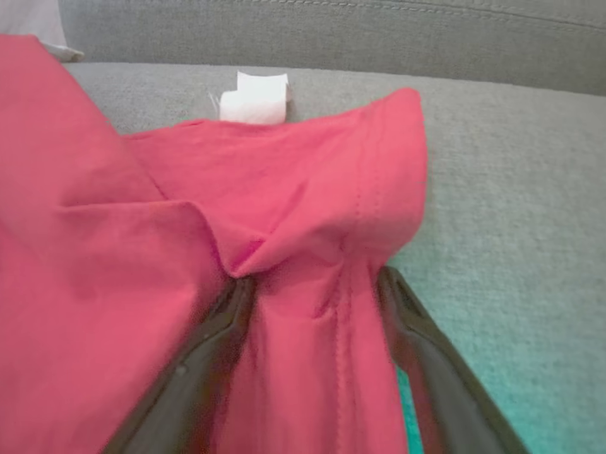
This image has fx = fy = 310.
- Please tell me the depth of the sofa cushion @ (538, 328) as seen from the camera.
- Roughly 84 mm
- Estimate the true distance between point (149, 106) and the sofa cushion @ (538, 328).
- Roughly 178 mm
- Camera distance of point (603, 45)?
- Roughly 240 mm
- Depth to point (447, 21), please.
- Roughly 241 mm
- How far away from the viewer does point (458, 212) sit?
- Roughly 103 mm
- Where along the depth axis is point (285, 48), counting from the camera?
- Roughly 266 mm
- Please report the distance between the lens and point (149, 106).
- Roughly 153 mm
